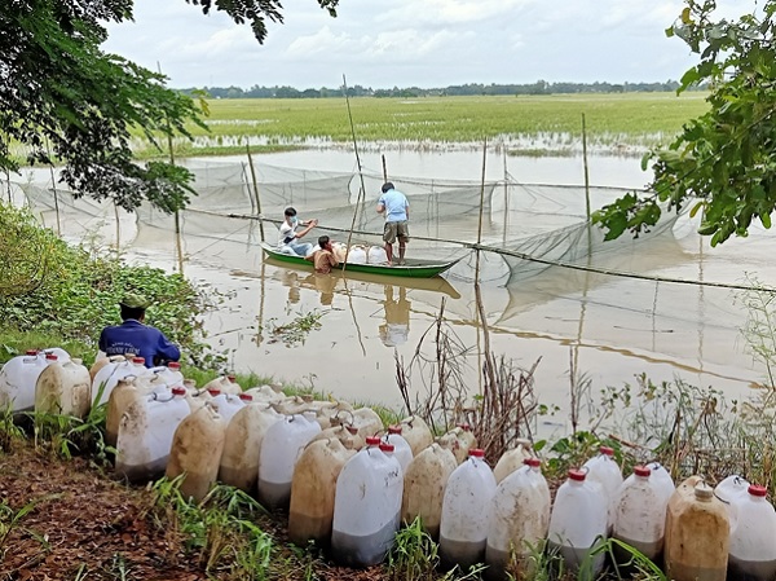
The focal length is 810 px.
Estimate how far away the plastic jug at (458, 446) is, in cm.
297.3
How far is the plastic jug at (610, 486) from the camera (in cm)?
273.2
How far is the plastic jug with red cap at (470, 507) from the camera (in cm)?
254.7
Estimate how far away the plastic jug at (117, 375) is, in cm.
346.1
